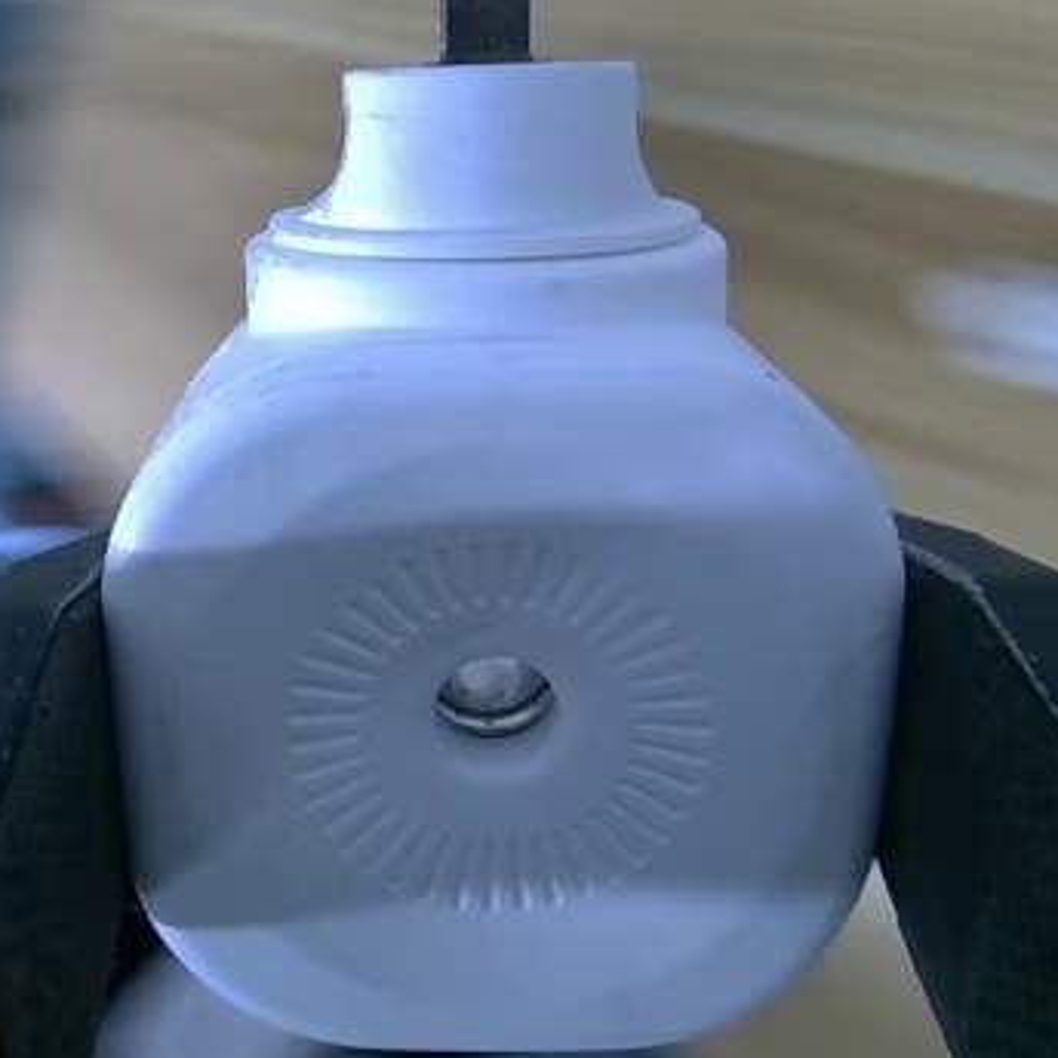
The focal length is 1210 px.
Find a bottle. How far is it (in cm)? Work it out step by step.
Position in the image: (499, 585)
Edge pixels: (158, 441), (847, 441)
Size in pixels = 847 - 158 = 689 px
Physical size ≈ 4.7 cm
Depth = focal length × physical size / size in pixels = 1210 × 4.7 / 689 = 8.3 cm
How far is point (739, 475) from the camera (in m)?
0.077
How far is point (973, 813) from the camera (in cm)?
7.2
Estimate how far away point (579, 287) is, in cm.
8.0
